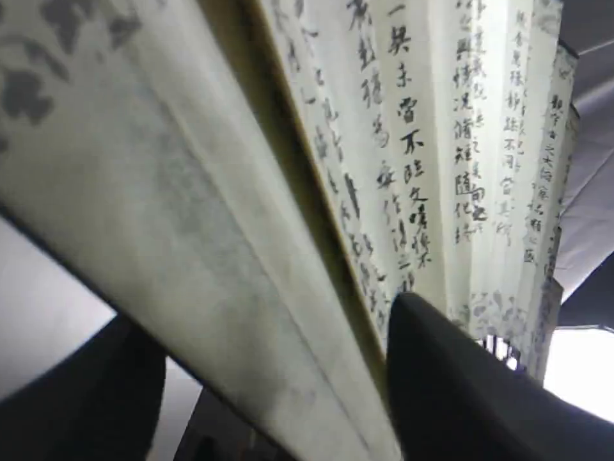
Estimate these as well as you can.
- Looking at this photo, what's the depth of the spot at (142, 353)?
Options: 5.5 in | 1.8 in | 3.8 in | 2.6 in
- 3.8 in
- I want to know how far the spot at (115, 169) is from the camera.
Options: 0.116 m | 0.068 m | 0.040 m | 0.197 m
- 0.068 m
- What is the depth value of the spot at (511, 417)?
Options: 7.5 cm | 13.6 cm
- 7.5 cm
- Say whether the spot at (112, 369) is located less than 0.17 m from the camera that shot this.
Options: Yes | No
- Yes
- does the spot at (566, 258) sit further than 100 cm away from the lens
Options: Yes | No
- Yes
